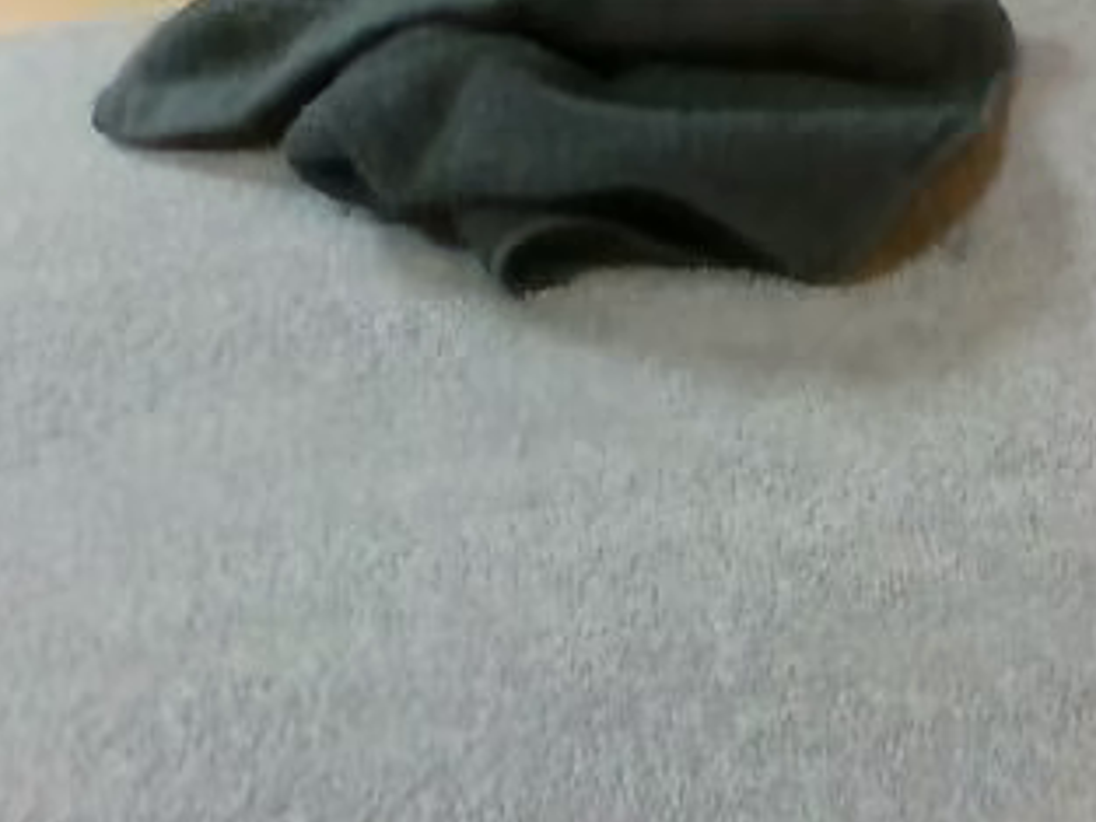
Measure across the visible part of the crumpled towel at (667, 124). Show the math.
Real span ≈ 22.8 cm
Endpoints: (117, 71), (989, 155)
Span in pixels = √((989 − 117)² + (155 − 71)²) = 876 px
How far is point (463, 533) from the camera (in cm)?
44.3
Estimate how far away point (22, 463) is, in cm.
48.0
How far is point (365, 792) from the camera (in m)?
0.401
